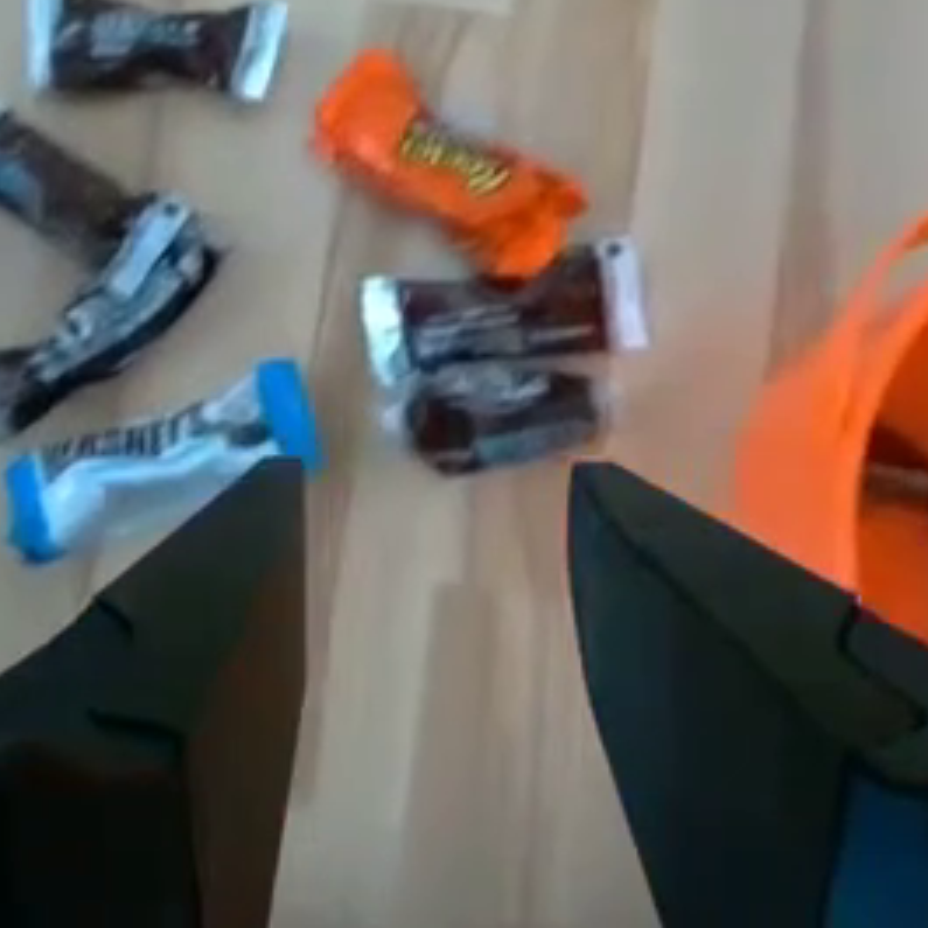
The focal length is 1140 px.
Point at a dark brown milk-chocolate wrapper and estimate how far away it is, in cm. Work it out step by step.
Location: (576, 313)
Edges: (367, 331), (644, 291)
Size in the image = sqrt((644 - 367)^2 + (331 - 291)^2) = 280 px
Real size ≈ 8.1 cm
Depth = focal length * real size / size in the image = 1140 * 8.1 / 280 = 33.0 cm
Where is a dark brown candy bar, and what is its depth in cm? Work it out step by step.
Location: (106, 43)
Edges: (31, 32), (282, 45)
Size in the image = sqrt((282 - 31)^2 + (45 - 32)^2) = 251 px
Real size ≈ 7.3 cm
Depth = focal length * real size / size in the image = 1140 * 7.3 / 251 = 33.2 cm
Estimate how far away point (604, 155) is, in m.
0.335
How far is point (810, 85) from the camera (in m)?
0.336
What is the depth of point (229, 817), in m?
0.068
